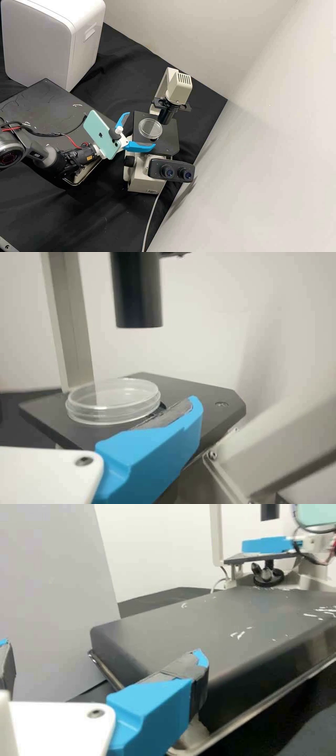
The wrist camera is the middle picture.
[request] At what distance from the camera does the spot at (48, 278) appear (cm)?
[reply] about 27.9 centimetres
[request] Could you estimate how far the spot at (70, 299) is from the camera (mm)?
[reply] about 302 millimetres
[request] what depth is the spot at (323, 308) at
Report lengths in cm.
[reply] about 39.0 centimetres
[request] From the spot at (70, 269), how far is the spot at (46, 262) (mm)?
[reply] about 30 millimetres
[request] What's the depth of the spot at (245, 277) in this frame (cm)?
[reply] about 44.8 centimetres
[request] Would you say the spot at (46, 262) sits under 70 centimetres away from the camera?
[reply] yes
